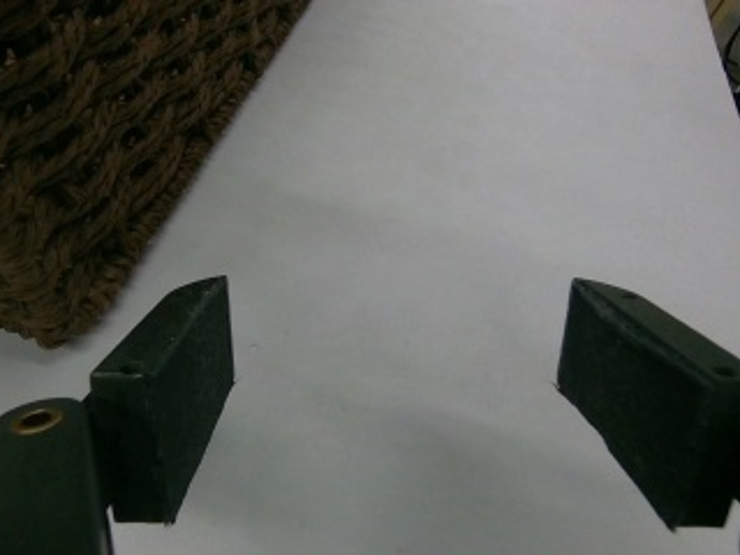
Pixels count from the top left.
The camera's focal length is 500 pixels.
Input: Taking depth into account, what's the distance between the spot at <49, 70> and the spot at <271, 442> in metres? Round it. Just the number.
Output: 0.09
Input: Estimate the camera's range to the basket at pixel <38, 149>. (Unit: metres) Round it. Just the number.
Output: 0.10
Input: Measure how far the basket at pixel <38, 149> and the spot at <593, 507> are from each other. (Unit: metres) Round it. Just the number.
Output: 0.15
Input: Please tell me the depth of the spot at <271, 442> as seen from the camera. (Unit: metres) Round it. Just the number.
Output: 0.12
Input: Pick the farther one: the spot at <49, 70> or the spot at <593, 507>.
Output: spot at <593, 507>
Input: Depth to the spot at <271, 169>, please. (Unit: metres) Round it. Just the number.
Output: 0.18
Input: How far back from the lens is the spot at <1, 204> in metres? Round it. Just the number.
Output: 0.09
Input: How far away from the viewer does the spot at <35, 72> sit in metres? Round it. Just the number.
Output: 0.09
